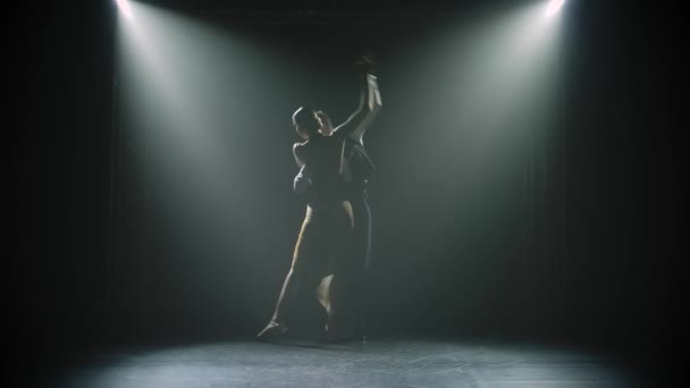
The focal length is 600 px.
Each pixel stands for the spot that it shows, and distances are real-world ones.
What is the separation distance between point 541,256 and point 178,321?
339cm

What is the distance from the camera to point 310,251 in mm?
4945

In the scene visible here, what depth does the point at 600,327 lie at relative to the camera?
5344 mm

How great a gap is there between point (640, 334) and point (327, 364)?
9.24 ft

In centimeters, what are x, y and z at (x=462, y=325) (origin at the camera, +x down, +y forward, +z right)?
(122, 564, 109)

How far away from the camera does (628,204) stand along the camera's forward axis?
17.4ft

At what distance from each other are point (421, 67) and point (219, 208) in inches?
94.0

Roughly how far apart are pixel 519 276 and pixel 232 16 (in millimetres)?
3603

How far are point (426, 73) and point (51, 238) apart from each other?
12.1 feet

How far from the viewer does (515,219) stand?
5809 mm

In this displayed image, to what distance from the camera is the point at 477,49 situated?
5812 millimetres

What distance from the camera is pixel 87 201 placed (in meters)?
5.20

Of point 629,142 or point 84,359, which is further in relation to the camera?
point 629,142

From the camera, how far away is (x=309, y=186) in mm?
5027

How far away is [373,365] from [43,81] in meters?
3.59

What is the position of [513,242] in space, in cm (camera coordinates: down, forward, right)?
(46, 580, 162)

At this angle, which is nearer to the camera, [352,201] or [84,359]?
[84,359]

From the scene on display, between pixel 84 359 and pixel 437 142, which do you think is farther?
pixel 437 142

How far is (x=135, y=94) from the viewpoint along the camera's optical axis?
18.2 ft

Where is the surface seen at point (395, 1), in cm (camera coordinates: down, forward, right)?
(-167, 527, 44)

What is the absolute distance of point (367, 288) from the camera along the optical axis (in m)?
4.98
